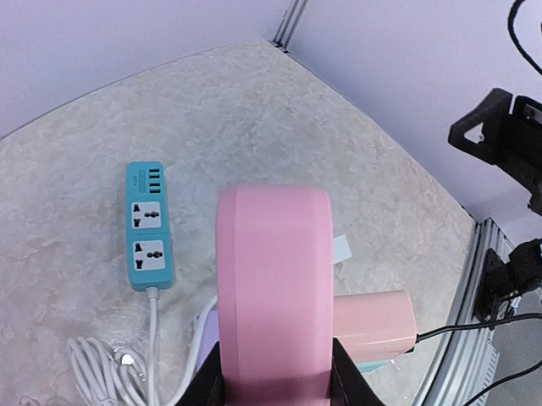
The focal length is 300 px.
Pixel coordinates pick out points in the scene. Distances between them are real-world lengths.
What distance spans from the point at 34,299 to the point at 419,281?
1.798ft

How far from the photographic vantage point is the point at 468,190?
64.2cm

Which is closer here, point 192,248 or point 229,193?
point 229,193

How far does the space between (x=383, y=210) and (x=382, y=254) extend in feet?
0.29

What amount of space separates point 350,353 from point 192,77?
0.55 meters

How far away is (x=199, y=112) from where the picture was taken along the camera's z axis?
47.8 cm

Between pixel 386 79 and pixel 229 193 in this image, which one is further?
pixel 386 79

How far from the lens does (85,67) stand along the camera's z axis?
1.250ft

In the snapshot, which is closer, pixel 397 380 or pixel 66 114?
pixel 397 380

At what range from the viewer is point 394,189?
544 millimetres

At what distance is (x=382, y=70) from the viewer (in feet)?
2.10

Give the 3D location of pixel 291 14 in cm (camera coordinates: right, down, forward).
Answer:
(5.2, -49.9, 68.3)

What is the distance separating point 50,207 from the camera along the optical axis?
1.013 ft

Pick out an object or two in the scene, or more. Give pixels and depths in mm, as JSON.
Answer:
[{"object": "teal strip", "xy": [148, 227], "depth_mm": 317}, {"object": "block", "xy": [271, 288], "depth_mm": 72}, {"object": "paler pink adapter", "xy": [373, 325], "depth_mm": 106}]

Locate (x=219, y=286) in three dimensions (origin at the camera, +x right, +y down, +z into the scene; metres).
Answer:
(-0.013, 0.021, 0.073)

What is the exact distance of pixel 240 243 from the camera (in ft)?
0.24

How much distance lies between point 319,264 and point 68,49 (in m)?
0.47

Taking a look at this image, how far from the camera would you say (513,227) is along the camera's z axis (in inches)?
23.50
